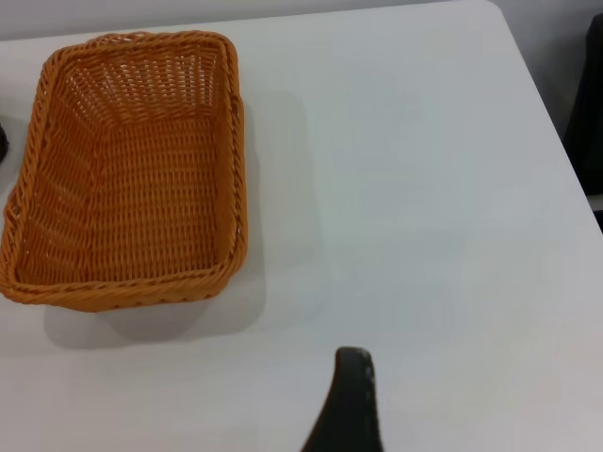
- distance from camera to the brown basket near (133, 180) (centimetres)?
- around 60.0 centimetres
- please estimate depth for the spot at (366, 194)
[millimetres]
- around 578 millimetres
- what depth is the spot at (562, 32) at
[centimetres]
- around 82.1 centimetres
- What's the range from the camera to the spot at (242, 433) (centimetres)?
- around 45.6 centimetres
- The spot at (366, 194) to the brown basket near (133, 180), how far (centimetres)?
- around 24.3 centimetres
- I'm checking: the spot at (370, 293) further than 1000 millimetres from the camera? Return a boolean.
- false
